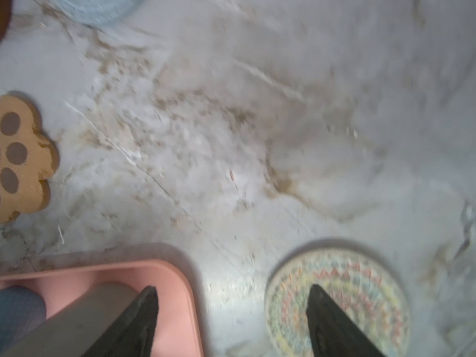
Input: To reach the blue woven round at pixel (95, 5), which way would the paw-shaped coaster at pixel (2, 159) need to slide across the image, right or left?
a) right b) left
Output: a
Input: Tell me whether the paw-shaped coaster at pixel (2, 159) needs to go down or up in the image to reach the blue woven round.
a) up b) down
Output: a
